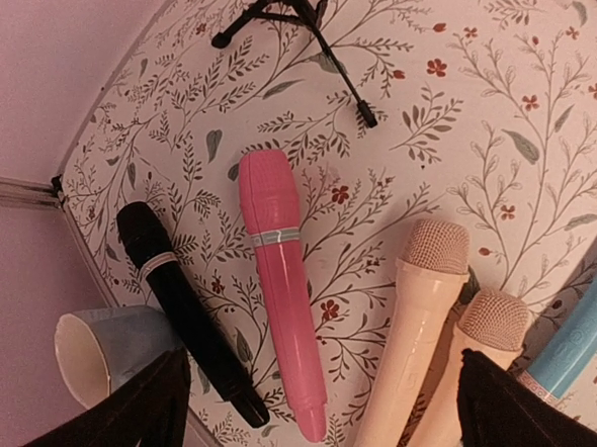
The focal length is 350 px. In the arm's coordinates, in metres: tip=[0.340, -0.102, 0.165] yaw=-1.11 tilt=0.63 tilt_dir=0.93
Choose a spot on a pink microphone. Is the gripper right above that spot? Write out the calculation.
Pink microphone: pixel (266, 183)
Where the gripper would land: (391, 292)
Error right in the picture ≈ -0.081 m
Error up in the picture ≈ 0.079 m
Picture right, in the arm's axes = (cos(yaw), sin(yaw)) = (cos(-1.11), sin(-1.11)) = (0.445, -0.896)
Picture up, in the arm's axes = (-sin(yaw), cos(yaw)) = (0.896, 0.445)
Move = error right * picture right + error up * picture up = -0.081 * (0.445, -0.896) + 0.079 * (0.896, 0.445) = (0.035, 0.108) m
New position = tip + move = (0.340, -0.102) + (0.035, 0.108) = (0.375, 0.006) m
Distance to move = sqrt(0.035^2 + 0.108^2) = 0.114 m
Lined up (within 0.02 m)? 0.114 >= 0.02, so no
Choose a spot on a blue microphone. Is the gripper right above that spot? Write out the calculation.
Blue microphone: pixel (572, 348)
Where the gripper would land: (391, 292)
Error right in the picture ≈ 0.130 m
Error up in the picture ≈ -0.035 m
Picture right, in the arm's axes = (cos(yaw), sin(yaw)) = (cos(-1.11), sin(-1.11)) = (0.445, -0.896)
Picture up, in the arm's axes = (-sin(yaw), cos(yaw)) = (0.896, 0.445)
Move = error right * picture right + error up * picture up = 0.130 * (0.445, -0.896) + (-0.035) * (0.896, 0.445) = (0.026, -0.132) m
New position = tip + move = (0.340, -0.102) + (0.026, -0.132) = (0.366, -0.234) m
Distance to move = sqrt(0.026^2 + (-0.132)^2) = 0.135 m
Lined up (within 0.02 m)? 0.135 >= 0.02, so no
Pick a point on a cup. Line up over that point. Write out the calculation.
Cup: pixel (104, 346)
Where the gripper would land: (391, 292)
Error right in the picture ≈ -0.184 m
Error up in the picture ≈ -0.042 m
Picture right, in the arm's axes = (cos(yaw), sin(yaw)) = (cos(-1.11), sin(-1.11)) = (0.445, -0.896)
Picture up, in the arm's axes = (-sin(yaw), cos(yaw)) = (0.896, 0.445)
Move = error right * picture right + error up * picture up = -0.184 * (0.445, -0.896) + (-0.042) * (0.896, 0.445) = (-0.120, 0.146) m
New position = tip + move = (0.340, -0.102) + (-0.120, 0.146) = (0.220, 0.044) m
Distance to move = sqrt((-0.120)^2 + 0.146^2) = 0.189 m
Lined up already (within 0.02 m)? 0.189 >= 0.02, so no
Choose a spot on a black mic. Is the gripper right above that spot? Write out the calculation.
Black mic: pixel (145, 239)
Where the gripper would land: (391, 292)
Error right in the picture ≈ -0.210 m
Error up in the picture ≈ 0.037 m
Picture right, in the arm's axes = (cos(yaw), sin(yaw)) = (cos(-1.11), sin(-1.11)) = (0.445, -0.896)
Picture up, in the arm's axes = (-sin(yaw), cos(yaw)) = (0.896, 0.445)
Move = error right * picture right + error up * picture up = -0.210 * (0.445, -0.896) + 0.037 * (0.896, 0.445) = (-0.060, 0.205) m
New position = tip + move = (0.340, -0.102) + (-0.060, 0.205) = (0.280, 0.103) m
Distance to move = sqrt((-0.060)^2 + 0.205^2) = 0.214 m
Lined up (within 0.02 m)? 0.214 >= 0.02, so no
